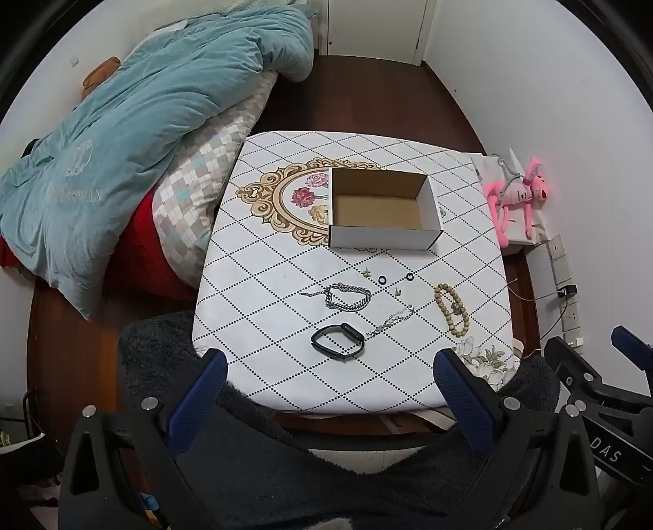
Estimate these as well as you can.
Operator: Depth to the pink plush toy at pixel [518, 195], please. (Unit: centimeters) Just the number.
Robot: 71.5
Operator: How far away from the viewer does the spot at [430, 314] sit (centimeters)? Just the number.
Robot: 38.3
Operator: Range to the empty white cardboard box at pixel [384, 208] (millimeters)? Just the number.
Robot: 447
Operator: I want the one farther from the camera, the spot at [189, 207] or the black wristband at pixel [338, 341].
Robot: spot at [189, 207]
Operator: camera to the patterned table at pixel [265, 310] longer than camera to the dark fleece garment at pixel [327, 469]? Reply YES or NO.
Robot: YES
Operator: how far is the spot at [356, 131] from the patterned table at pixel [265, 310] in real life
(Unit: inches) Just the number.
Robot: 45.7
